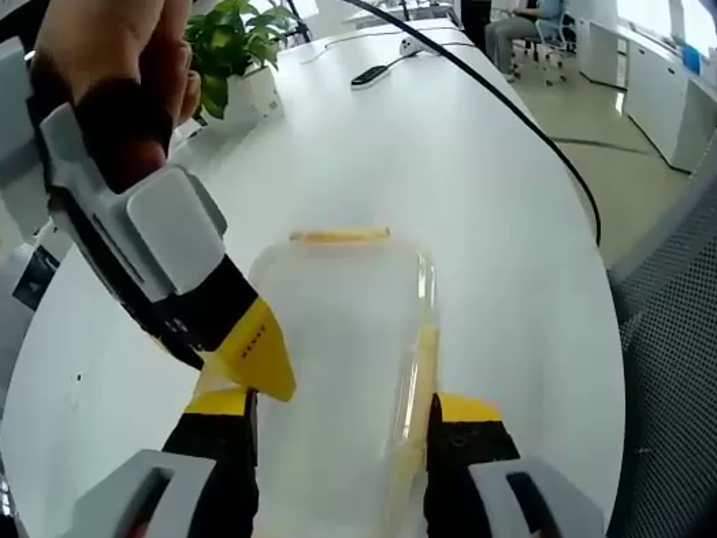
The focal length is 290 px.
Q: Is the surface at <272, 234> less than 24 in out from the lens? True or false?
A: True
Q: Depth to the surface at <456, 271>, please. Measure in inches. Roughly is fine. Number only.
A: 9
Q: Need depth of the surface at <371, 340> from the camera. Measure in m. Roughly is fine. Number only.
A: 0.20
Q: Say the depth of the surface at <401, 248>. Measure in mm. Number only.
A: 246
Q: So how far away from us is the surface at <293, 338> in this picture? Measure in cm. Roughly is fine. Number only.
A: 22
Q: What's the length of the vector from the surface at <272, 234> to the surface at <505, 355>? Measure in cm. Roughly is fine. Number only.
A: 25
